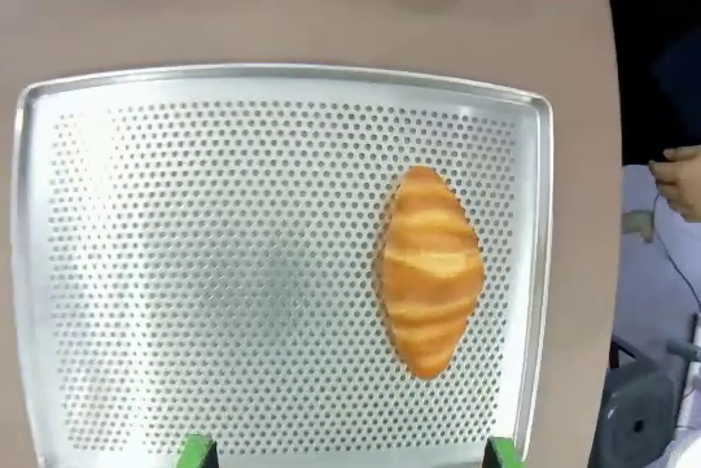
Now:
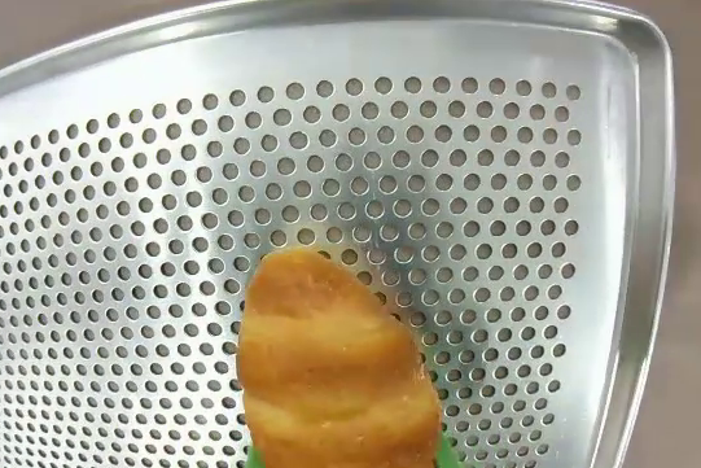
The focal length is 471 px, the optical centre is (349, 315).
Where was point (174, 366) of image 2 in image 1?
[338, 224]
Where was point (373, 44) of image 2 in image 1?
[441, 100]
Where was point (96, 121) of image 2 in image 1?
[323, 104]
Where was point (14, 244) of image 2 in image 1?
[258, 151]
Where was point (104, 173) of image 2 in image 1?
[324, 127]
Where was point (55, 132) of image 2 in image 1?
[299, 104]
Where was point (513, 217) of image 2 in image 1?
[488, 172]
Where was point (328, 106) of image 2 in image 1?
[423, 120]
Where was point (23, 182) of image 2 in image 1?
[274, 122]
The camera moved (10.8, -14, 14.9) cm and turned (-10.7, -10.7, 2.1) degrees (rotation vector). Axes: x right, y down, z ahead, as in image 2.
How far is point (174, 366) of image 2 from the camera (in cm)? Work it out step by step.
Match in image 1: (338, 224)
Lens distortion: too large to triangulate
Depth by eye ≈ 15.3 cm
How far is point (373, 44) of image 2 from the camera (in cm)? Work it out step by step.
Match in image 1: (441, 100)
Lens distortion: too large to triangulate
Depth by eye ≈ 11.4 cm
